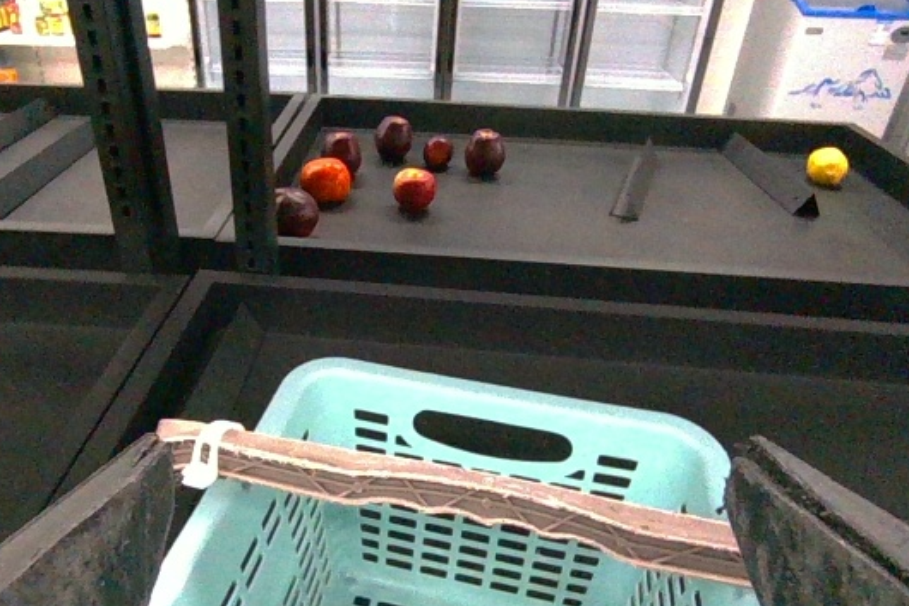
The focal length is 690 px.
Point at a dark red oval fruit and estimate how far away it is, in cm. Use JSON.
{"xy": [395, 131], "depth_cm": 144.6}
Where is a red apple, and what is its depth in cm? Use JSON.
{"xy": [414, 184], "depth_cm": 120.3}
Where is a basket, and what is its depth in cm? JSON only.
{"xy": [295, 605], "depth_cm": 47.2}
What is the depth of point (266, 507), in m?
0.427
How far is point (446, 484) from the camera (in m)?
0.239
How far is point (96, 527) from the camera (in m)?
0.078
